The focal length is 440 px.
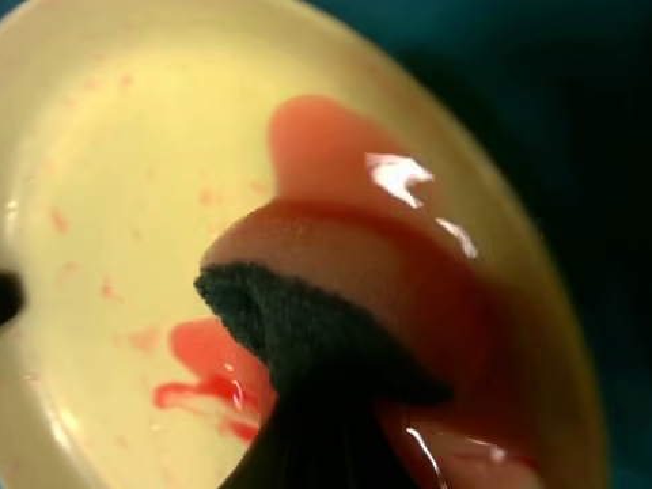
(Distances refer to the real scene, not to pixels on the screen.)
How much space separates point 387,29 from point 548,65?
3.0 centimetres

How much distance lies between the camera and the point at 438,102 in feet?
0.276

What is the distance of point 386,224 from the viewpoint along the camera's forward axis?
0.093m

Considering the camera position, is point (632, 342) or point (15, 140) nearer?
point (632, 342)

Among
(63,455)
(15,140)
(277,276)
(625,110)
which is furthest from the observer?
(63,455)

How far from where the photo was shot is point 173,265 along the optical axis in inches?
4.72

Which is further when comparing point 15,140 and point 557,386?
point 15,140

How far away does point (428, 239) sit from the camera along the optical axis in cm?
9.1

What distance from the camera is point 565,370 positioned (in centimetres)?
8.5

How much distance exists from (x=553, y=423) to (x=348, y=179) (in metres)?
0.064

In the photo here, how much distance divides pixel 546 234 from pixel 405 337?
0.033 m

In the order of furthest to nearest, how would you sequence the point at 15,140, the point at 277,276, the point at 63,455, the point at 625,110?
the point at 63,455
the point at 15,140
the point at 277,276
the point at 625,110

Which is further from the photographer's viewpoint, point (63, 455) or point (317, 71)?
point (63, 455)

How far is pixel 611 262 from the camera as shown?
78 millimetres

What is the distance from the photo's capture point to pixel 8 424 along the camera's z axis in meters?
0.149

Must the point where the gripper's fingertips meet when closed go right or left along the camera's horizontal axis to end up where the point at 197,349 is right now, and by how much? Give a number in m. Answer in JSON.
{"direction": "left", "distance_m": 0.034}

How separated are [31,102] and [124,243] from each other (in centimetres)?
4.6

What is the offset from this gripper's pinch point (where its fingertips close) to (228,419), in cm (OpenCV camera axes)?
(-2.6, 1.5, 2.8)

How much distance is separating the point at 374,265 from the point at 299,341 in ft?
0.071

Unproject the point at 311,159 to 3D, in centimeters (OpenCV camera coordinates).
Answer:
(-0.3, -1.9, 9.7)

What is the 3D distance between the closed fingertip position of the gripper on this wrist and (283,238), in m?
0.037

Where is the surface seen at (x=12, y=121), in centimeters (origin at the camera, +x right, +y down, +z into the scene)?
(-8.9, -3.5, 12.2)

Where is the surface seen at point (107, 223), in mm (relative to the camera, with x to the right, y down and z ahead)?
(-63, -6, 126)

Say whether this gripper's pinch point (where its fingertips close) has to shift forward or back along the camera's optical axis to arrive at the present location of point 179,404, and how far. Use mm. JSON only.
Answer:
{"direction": "forward", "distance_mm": 35}

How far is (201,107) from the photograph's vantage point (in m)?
0.105

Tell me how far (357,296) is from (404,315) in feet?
0.034

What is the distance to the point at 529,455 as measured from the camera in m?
0.091
